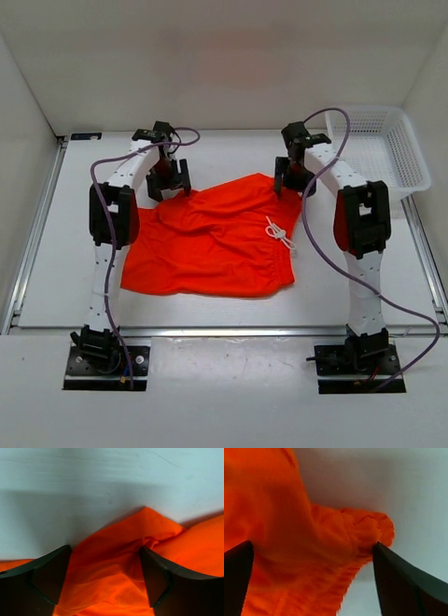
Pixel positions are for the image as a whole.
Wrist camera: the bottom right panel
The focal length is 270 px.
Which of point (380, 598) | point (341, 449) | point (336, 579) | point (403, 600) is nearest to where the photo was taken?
point (403, 600)

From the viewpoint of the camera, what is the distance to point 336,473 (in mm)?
161

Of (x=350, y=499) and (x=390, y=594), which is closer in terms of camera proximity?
(x=390, y=594)

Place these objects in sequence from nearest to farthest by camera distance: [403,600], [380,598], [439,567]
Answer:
[403,600] → [380,598] → [439,567]

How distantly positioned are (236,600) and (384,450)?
0.370 ft

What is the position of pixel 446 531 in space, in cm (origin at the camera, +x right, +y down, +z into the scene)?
(7.7, -0.1, 18.8)

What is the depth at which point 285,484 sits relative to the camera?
0.434ft

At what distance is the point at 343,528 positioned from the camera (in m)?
0.149

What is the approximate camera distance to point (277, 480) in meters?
0.131

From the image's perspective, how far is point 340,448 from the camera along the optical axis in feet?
0.498

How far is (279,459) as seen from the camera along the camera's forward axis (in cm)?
13.0

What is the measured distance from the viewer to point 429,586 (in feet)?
0.286

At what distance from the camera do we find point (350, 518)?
15.4 cm

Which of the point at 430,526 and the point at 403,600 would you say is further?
the point at 430,526

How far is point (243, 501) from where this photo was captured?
5.53 inches

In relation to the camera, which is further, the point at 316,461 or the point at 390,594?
the point at 316,461

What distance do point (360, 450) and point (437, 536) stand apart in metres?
0.086

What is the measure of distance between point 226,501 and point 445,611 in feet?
0.398

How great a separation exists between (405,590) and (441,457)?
0.327 ft

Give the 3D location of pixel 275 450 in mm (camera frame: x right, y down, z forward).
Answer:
(-30, -41, 129)

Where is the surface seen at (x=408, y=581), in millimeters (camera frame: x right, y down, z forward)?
(25, 17, 93)

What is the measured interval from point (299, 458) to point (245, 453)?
1.44 inches
